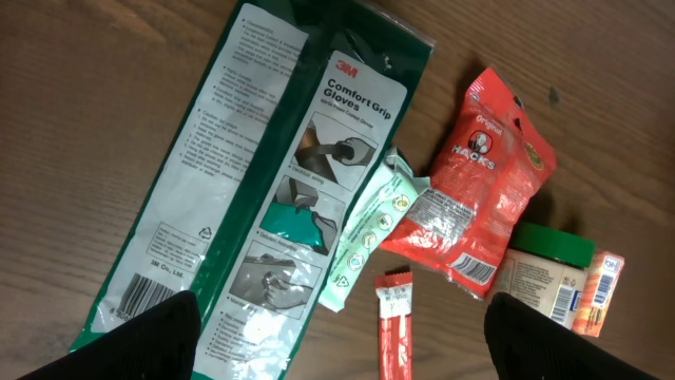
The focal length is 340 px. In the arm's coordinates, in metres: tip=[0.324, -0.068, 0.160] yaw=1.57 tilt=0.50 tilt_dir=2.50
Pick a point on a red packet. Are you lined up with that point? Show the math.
Red packet: at (394, 284)
Spot straight below the gripper: (273, 228)
Error right in the picture ≈ 0.103 m
Error up in the picture ≈ -0.056 m
Picture right, in the arm's axes = (cos(yaw), sin(yaw)) = (cos(1.57), sin(1.57)) = (0.001, 1.000)
Picture up, in the arm's axes = (-sin(yaw), cos(yaw)) = (-1.000, 0.001)
Move = error right × picture right + error up × picture up = 0.103 × (0.001, 1.000) + (-0.056) × (-1.000, 0.001) = (0.056, 0.103) m
Goal = tip + move = (0.324, -0.068) + (0.056, 0.103) = (0.380, 0.035) m
Distance to move = √(0.056² + 0.103²) = 0.117 m
Lined up (within 0.02 m)? 0.117 ≥ 0.02, so no
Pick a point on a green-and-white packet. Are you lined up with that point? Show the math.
Green-and-white packet: at (392, 190)
Spot straight below the gripper: (273, 228)
Error right in the picture ≈ 0.088 m
Error up in the picture ≈ 0.024 m
Picture right, in the arm's axes = (cos(yaw), sin(yaw)) = (cos(1.57), sin(1.57)) = (0.001, 1.000)
Picture up, in the arm's axes = (-sin(yaw), cos(yaw)) = (-1.000, 0.001)
Move = error right × picture right + error up × picture up = 0.088 × (0.001, 1.000) + 0.024 × (-1.000, 0.001) = (-0.024, 0.088) m
Goal = tip + move = (0.324, -0.068) + (-0.024, 0.088) = (0.300, 0.020) m
Distance to move = √((-0.024)² + 0.088²) = 0.091 m
Lined up (within 0.02 m)? 0.091 ≥ 0.02, so no
